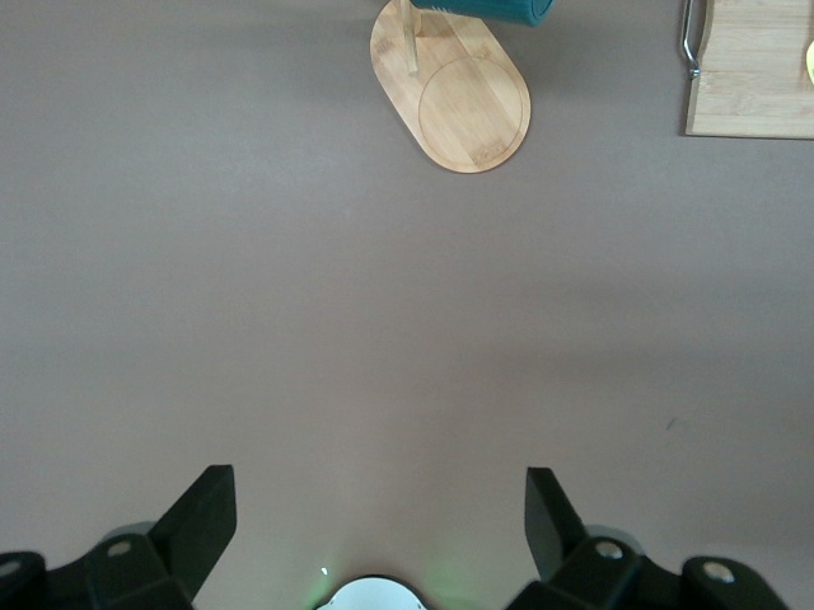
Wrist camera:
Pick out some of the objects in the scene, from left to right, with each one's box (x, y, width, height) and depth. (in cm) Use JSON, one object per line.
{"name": "wooden tray", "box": [370, 0, 160, 173], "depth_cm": 56.6}
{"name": "wooden tray", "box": [687, 0, 127, 139], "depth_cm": 54.1}

